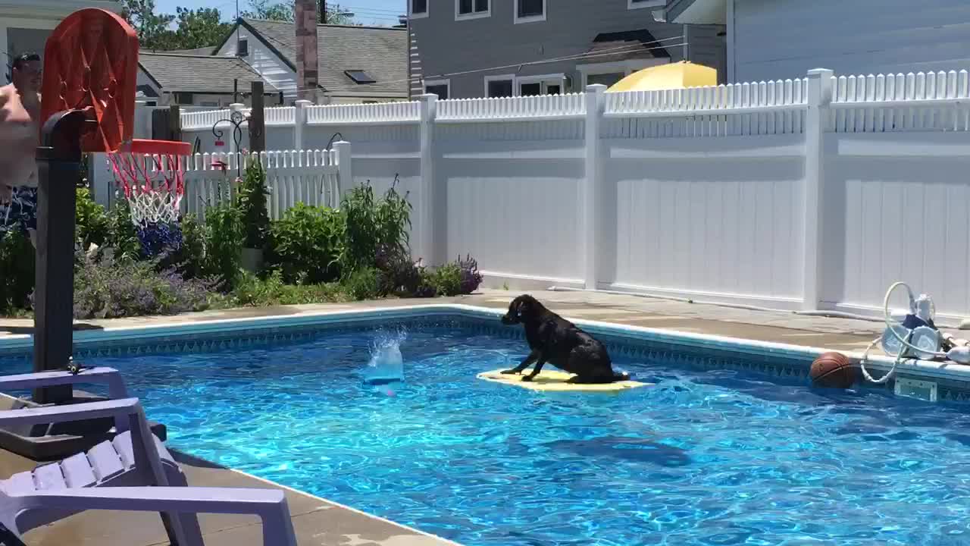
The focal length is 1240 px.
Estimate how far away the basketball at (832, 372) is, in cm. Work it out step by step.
Endpoints: (809, 372), (855, 372)
Actual size ~ 36.3 cm
Apparent size = 855 - 809 = 46 px
Depth = focal length * actual size / apparent size = 1240 * 36.3 / 46 = 978.5 cm
